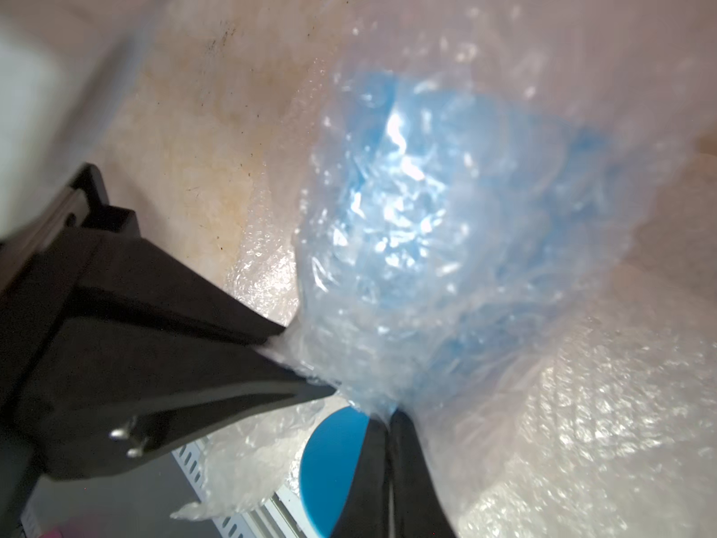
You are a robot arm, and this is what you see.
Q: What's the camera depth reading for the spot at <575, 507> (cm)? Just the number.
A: 16.4
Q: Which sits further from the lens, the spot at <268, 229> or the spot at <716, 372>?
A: spot at <268, 229>
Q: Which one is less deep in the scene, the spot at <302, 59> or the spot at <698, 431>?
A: spot at <698, 431>
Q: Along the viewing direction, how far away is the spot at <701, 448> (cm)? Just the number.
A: 14.1
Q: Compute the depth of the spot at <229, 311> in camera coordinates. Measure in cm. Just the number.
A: 10.1
